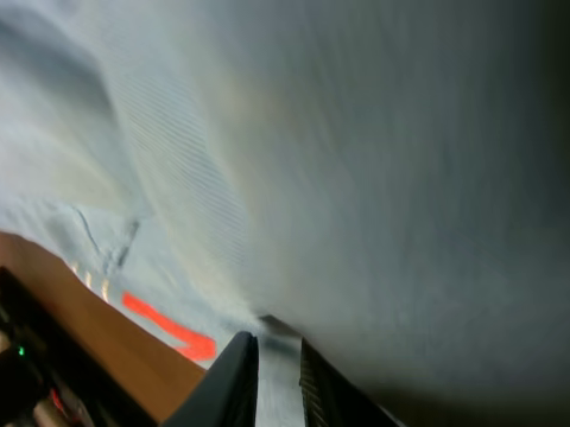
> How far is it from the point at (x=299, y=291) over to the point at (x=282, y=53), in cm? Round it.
Roughly 6cm in a straight line.
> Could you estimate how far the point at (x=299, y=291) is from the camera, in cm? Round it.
Approximately 10cm.
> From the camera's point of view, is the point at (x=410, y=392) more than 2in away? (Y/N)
Y
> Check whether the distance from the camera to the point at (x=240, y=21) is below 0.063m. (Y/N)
N
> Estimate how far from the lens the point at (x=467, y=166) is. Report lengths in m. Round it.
Its depth is about 0.07m.
